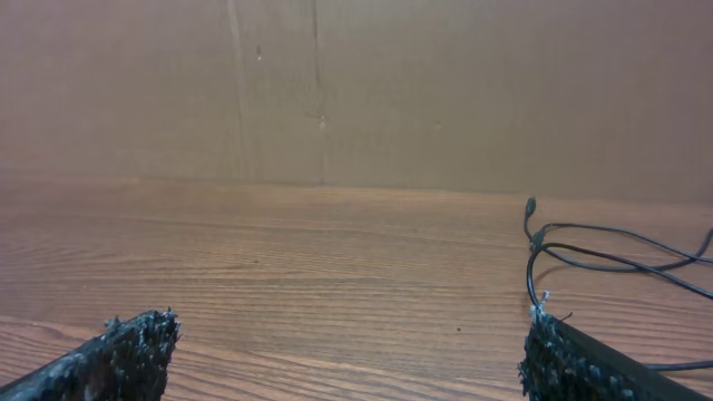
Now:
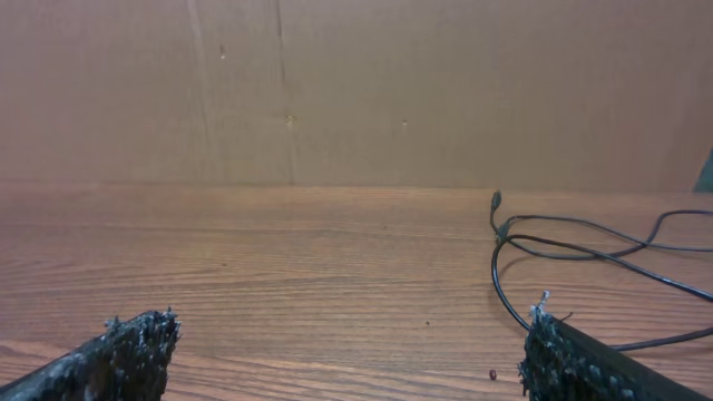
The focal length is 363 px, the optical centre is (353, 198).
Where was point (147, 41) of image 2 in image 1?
[188, 43]
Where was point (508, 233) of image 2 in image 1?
[543, 241]
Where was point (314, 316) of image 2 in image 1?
[344, 317]
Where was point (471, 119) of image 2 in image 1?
[507, 123]
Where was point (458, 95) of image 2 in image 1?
[494, 98]
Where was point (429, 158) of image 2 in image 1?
[461, 162]
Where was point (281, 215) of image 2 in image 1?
[311, 215]
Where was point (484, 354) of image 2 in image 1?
[517, 365]
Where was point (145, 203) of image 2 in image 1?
[181, 198]
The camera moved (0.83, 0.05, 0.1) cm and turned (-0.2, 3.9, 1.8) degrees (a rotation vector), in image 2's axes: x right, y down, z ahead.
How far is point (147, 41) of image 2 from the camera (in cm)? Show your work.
Match in image 1: (188, 43)
Lens distortion: small
With the camera's turn undone = (188, 43) rotated by (0.2, -3.9, -1.8) degrees = (152, 42)
Parallax in x = 152 - 147 = 5 px, too small to triangulate
Depth ≈ 58.1 cm
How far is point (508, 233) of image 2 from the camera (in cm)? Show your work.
Match in image 1: (543, 241)
Lens distortion: small
With the camera's turn undone = (543, 241) rotated by (0.2, -3.9, -1.8) degrees = (514, 233)
Parallax in x = 514 - 508 = 6 px, too small to triangulate
Depth ≈ 48.4 cm
